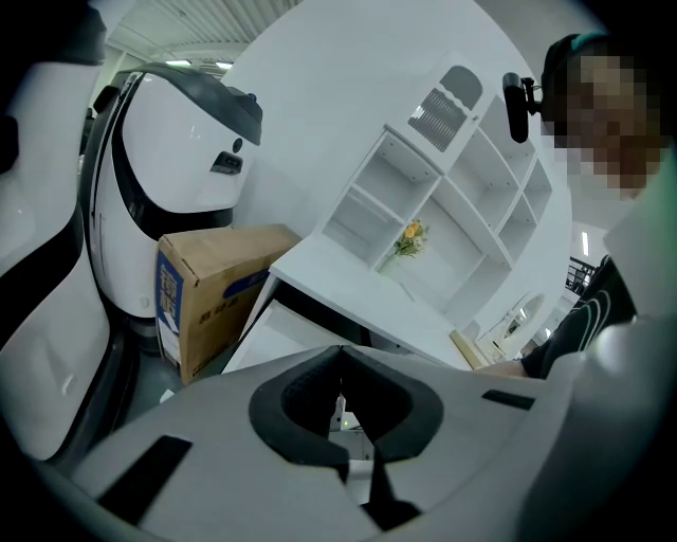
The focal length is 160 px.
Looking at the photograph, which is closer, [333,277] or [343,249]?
[333,277]

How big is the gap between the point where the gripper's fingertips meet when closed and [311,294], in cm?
21.3

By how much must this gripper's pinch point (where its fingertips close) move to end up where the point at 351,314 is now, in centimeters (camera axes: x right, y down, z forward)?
(1.9, 4.2, 22.2)

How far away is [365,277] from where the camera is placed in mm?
602

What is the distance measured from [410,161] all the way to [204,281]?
2.727ft

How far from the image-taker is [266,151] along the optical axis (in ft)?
2.403

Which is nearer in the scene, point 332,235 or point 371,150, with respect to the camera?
point 371,150

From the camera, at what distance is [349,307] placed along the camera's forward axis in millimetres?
344

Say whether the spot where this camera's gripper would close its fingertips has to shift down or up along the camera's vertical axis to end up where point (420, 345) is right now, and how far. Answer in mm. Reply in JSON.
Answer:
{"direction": "down", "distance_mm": 160}

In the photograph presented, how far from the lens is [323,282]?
1.207 ft

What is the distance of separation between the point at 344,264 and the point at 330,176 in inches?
20.68

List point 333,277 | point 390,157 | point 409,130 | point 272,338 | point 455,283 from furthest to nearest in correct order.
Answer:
point 455,283 → point 390,157 → point 409,130 → point 333,277 → point 272,338

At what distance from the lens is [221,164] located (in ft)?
1.320

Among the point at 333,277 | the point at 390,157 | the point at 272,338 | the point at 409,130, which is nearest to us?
the point at 272,338

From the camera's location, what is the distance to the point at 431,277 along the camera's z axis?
97.7 cm

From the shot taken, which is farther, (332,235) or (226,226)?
(332,235)

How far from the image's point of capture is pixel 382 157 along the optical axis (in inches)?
27.97

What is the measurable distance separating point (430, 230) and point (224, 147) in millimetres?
1048

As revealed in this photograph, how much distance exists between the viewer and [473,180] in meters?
0.730

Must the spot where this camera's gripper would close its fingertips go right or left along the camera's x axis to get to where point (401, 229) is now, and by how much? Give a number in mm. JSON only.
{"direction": "right", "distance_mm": 251}

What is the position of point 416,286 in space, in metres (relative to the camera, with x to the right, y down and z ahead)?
(0.511, 0.107, 0.997)

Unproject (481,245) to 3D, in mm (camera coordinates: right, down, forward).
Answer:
(904, -160, 808)

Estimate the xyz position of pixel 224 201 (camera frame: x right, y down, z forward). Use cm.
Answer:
(-47.8, -28.8, 55.3)

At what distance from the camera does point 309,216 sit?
33.67 inches

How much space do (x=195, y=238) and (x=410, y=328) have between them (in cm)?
65.4

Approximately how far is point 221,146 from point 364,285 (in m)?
0.651

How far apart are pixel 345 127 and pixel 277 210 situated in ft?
1.936
